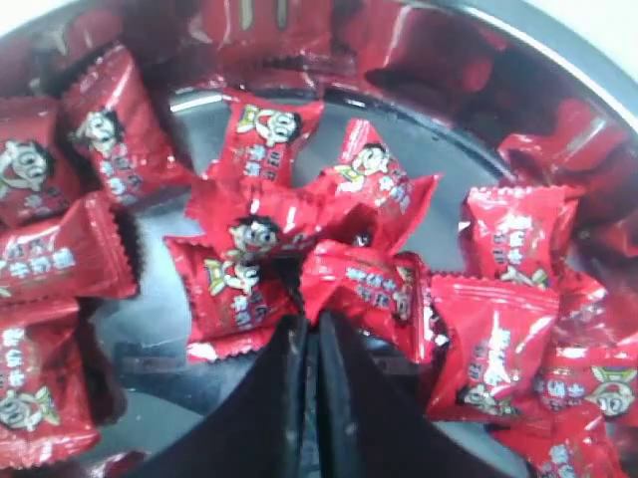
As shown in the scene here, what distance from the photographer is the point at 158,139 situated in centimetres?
12.4

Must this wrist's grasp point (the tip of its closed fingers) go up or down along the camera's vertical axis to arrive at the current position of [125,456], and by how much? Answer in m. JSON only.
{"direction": "down", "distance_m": 0.033}

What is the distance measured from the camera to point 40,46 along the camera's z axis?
10.7 centimetres

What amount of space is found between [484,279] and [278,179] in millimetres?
59

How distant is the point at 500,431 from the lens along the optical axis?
0.445ft

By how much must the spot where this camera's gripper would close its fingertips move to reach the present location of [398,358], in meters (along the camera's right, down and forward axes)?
(0.023, 0.007, 0.016)

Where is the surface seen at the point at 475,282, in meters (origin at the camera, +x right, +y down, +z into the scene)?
(0.041, 0.017, 0.127)

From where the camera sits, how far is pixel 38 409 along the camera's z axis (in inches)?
4.84

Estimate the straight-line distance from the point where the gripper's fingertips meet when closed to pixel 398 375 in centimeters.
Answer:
3.1

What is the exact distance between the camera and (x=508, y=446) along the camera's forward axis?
135mm

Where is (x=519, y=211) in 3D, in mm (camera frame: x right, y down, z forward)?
(52, -2, 128)

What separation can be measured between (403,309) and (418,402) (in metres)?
0.03

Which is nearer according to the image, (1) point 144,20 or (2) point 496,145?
(1) point 144,20

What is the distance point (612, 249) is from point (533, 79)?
51mm

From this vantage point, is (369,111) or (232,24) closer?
(232,24)

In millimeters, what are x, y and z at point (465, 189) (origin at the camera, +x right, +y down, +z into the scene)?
(42, -8, 139)

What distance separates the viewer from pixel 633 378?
123 millimetres

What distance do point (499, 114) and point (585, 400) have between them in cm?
7.6

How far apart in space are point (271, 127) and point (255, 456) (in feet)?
0.26

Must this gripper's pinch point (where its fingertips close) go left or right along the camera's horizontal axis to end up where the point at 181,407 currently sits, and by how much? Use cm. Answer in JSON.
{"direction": "left", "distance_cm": 3.7}

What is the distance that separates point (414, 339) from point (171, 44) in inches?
3.74

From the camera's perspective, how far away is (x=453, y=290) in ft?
0.42

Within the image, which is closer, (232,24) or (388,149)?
(232,24)

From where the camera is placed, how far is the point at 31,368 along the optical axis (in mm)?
121

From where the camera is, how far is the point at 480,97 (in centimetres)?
12.6
